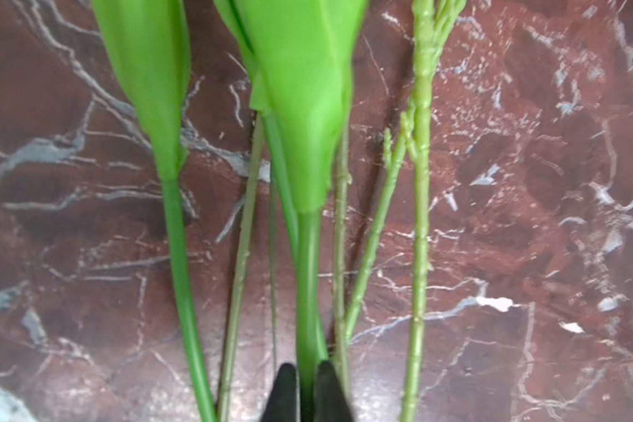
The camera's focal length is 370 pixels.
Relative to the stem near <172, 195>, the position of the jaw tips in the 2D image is lower.
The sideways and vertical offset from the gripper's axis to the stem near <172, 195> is 4.0 cm left and 3.1 cm up.
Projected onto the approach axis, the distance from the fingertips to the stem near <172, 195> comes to 3.3 cm.
